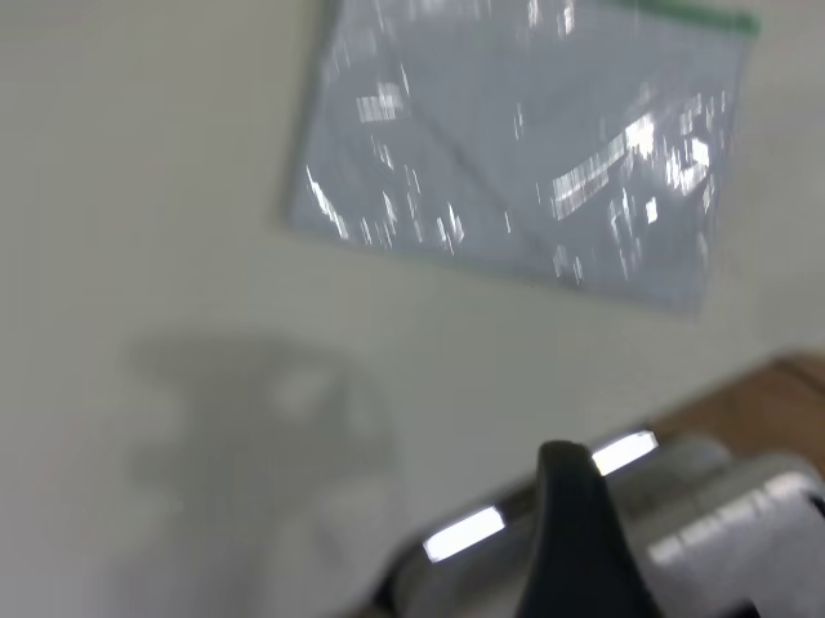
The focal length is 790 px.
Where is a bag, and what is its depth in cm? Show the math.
Location: (517, 140)
Edge pixels: (309, 82), (723, 166)
Size in the image = √((723 − 309)² + (166 − 82)²) = 422 px
Physical size ≈ 30.9 cm
Depth = focal length × physical size / size in the image = 790 × 30.9 / 422 = 57.8 cm
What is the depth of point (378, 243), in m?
0.545
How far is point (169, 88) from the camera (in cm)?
52.2
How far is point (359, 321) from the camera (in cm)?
54.0
